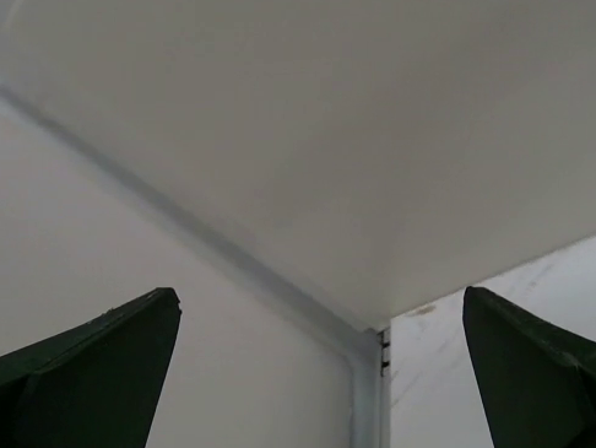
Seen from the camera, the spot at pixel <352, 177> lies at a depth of 19.6 in.
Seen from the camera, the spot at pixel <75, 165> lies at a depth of 20.8 in.
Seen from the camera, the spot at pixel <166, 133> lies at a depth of 19.8 in.
